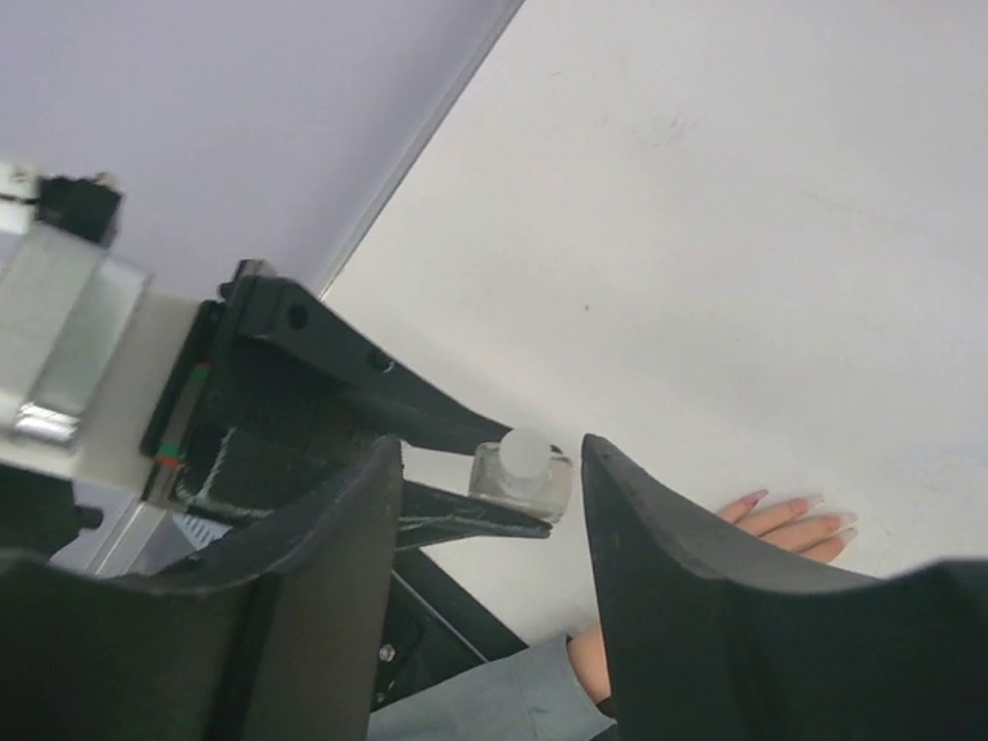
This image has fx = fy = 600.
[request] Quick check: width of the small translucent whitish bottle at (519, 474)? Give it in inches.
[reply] 1.4 inches
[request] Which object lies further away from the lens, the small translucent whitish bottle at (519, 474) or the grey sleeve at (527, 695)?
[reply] the grey sleeve
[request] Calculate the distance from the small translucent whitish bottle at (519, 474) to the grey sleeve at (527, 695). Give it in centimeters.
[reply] 29.9 centimeters
